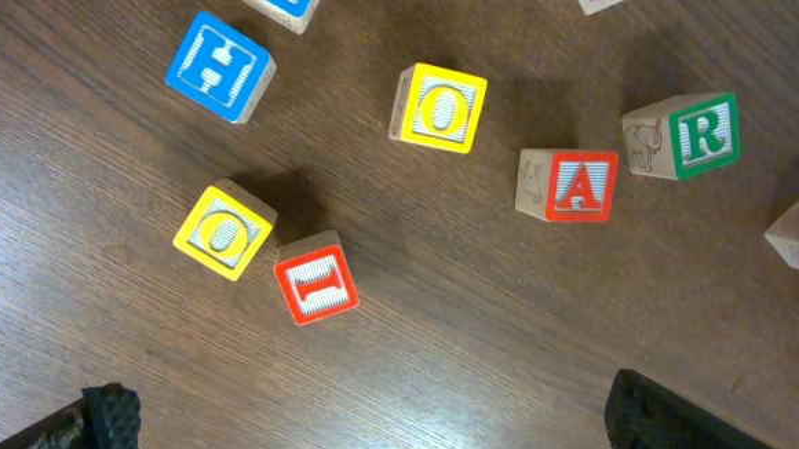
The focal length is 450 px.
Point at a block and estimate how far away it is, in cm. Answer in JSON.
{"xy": [222, 69], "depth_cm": 16.7}
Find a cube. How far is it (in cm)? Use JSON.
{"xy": [681, 131], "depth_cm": 18.8}
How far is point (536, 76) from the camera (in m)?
0.207
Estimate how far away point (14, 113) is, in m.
0.191
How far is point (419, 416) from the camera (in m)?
0.249
